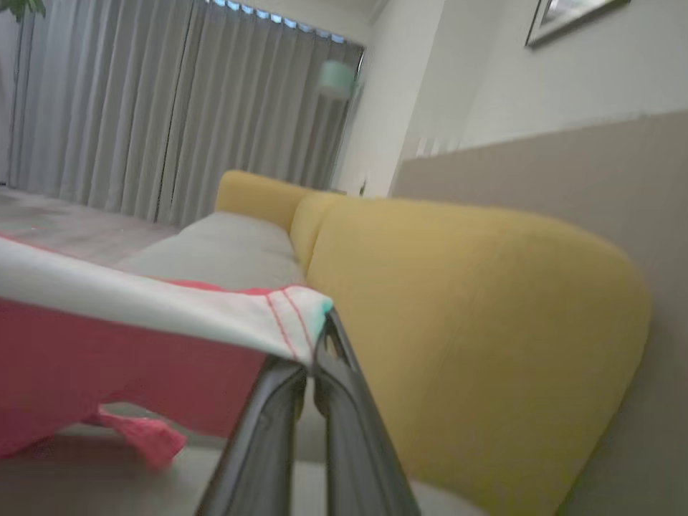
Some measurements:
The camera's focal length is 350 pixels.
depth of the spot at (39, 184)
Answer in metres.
It's about 2.98 m away.
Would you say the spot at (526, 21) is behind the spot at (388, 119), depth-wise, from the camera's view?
no
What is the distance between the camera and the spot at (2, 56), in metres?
The camera is 2.65 m from the spot at (2, 56).
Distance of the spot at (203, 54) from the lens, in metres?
Depth: 3.15 m.
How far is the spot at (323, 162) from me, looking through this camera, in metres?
Maybe 3.55 m.
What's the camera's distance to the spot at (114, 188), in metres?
It's roughly 3.14 m from the lens.
